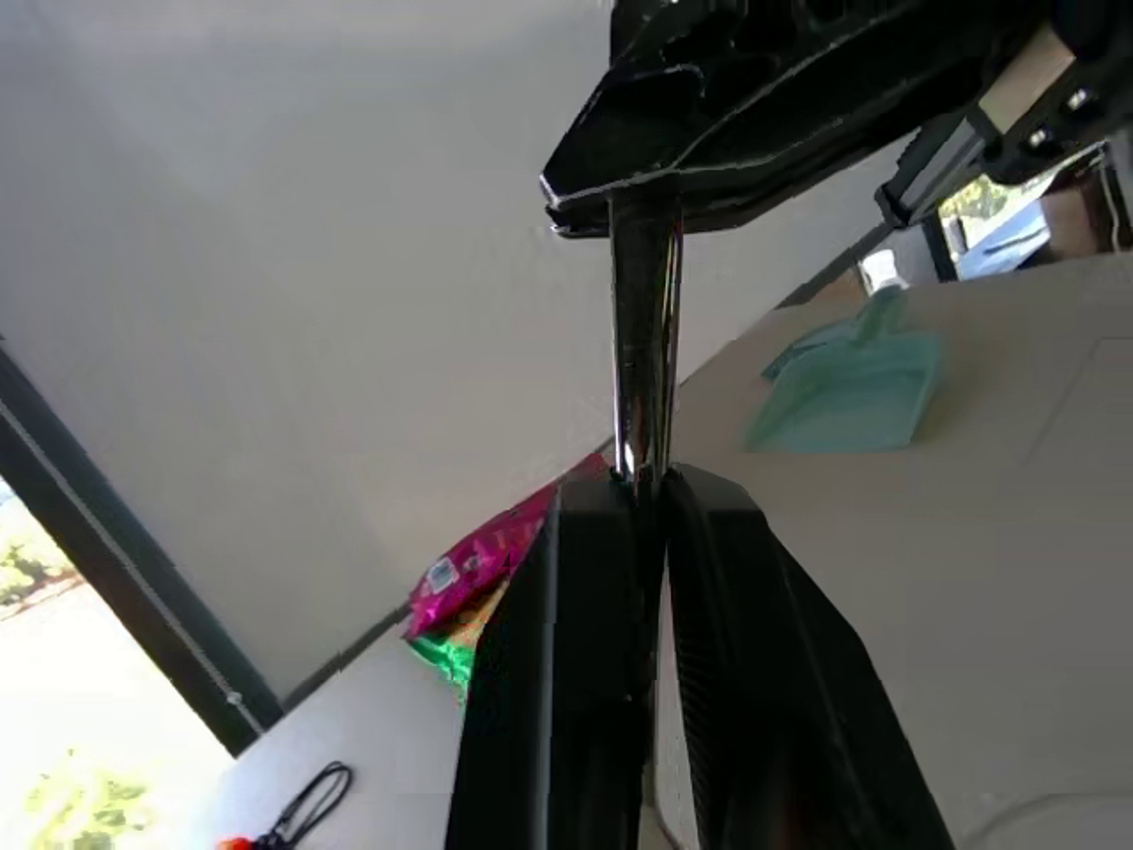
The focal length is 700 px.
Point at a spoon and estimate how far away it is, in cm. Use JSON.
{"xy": [641, 317], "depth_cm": 9.2}
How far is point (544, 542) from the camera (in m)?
0.081
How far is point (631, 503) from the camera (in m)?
0.089
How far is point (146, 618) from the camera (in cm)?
65.6
